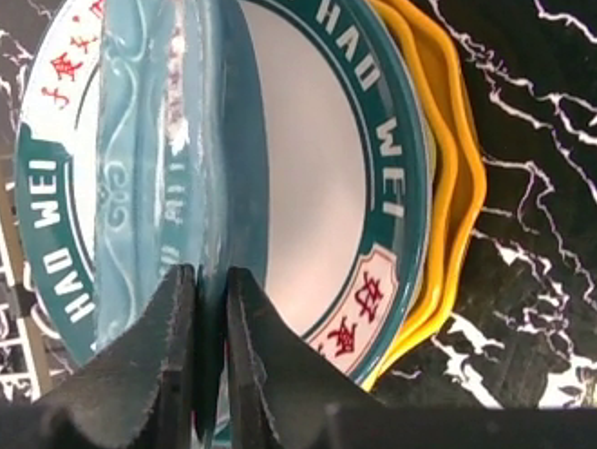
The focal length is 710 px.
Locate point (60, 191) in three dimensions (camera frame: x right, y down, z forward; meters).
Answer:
(-0.110, -0.015, 0.319)

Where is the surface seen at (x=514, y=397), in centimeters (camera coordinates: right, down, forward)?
(8.2, 6.6, 28.4)

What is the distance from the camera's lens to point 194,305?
128 millimetres

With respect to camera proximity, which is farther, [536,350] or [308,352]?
[536,350]

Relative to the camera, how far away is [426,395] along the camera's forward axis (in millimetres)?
310

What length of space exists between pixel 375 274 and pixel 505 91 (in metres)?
0.09

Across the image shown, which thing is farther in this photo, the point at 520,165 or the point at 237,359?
the point at 520,165

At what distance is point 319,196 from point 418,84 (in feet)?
0.17

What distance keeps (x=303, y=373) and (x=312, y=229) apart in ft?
0.55

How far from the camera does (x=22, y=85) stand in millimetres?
474

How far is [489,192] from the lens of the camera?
0.28 metres

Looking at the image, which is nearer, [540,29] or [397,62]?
[397,62]

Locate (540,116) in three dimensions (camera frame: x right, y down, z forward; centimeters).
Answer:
(8.5, -3.8, 26.0)

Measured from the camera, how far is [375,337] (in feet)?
0.78

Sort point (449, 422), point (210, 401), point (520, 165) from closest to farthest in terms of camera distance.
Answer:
1. point (449, 422)
2. point (210, 401)
3. point (520, 165)

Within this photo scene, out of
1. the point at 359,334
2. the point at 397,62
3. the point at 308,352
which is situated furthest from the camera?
the point at 359,334

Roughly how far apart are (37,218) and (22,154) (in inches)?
1.20

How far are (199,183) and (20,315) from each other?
289 millimetres

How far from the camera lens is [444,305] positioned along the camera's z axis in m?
0.27

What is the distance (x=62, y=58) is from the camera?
30.2 centimetres

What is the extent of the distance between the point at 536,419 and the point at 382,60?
197 mm

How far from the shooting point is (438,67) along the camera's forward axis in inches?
10.11

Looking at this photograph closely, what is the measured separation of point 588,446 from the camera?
3.5 cm
